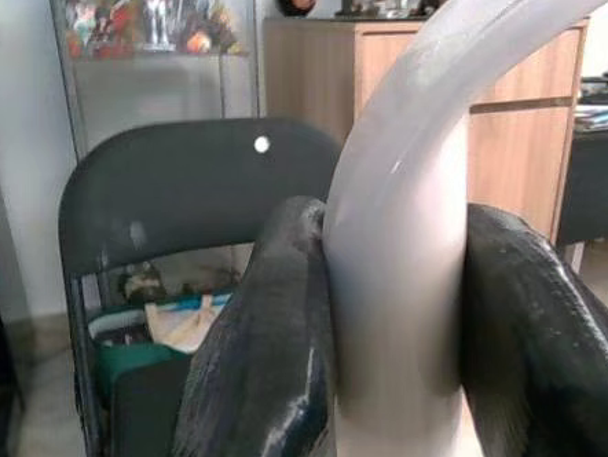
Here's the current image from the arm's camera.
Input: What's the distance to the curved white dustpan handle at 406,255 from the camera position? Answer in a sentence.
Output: In this image, the depth of the curved white dustpan handle at 406,255 is roughly 70 mm.
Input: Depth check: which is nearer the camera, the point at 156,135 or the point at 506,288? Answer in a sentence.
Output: Between the point at 156,135 and the point at 506,288, the one closer to the camera is the point at 506,288.
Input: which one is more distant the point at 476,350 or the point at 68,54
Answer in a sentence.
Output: Of the pair the point at 476,350 and the point at 68,54, the one farther out is the point at 68,54.
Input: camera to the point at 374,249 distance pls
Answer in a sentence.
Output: The point at 374,249 lies at roughly 71 mm from the camera.
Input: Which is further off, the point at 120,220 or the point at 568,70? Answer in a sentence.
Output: Between the point at 120,220 and the point at 568,70, the one lying at greater depth is the point at 568,70.
